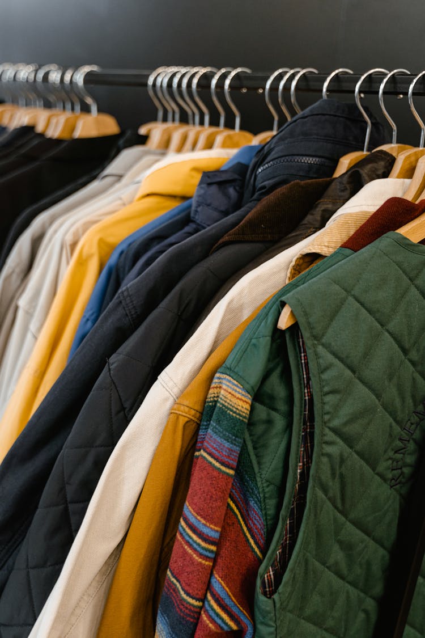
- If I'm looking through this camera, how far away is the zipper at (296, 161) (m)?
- Roughly 1.112 m.
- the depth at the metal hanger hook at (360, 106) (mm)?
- Roughly 1116 mm.
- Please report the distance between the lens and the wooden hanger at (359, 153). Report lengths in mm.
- Roughly 1102 mm.
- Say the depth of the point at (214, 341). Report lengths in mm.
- Roughly 930 mm.
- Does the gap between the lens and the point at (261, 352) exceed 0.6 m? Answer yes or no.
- Yes.
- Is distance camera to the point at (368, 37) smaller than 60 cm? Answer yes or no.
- No.
